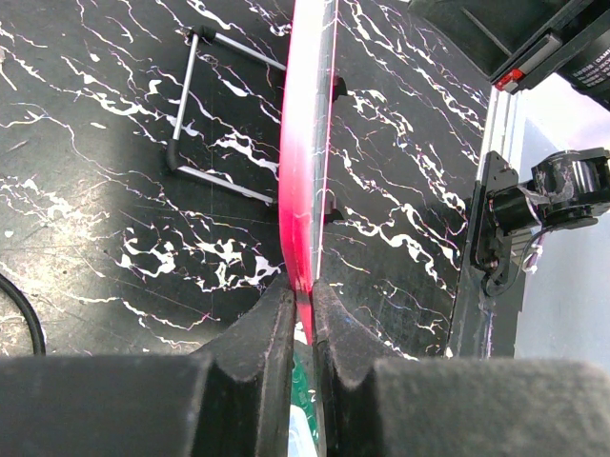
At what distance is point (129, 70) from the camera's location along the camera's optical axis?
13.42 inches

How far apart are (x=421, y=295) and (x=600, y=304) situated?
0.455m

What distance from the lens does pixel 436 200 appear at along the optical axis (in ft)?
1.710

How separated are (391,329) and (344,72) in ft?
0.979

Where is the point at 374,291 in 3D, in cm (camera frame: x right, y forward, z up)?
(7.2, 42.6, -6.6)

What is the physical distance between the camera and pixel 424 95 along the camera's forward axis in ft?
1.856

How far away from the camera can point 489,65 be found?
0.297m

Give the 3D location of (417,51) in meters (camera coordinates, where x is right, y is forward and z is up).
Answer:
(0.160, 0.584, 0.251)

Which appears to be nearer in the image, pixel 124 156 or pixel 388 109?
pixel 124 156

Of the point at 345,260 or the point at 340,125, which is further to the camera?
the point at 340,125

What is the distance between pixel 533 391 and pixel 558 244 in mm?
752

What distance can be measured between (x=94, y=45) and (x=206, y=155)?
0.400 feet

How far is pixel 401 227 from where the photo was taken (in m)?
0.473

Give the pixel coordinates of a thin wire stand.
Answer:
(185, 91)

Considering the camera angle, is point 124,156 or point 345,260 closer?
point 124,156

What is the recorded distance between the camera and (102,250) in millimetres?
296

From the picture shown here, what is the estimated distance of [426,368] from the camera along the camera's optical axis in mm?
32

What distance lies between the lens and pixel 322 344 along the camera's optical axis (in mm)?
83
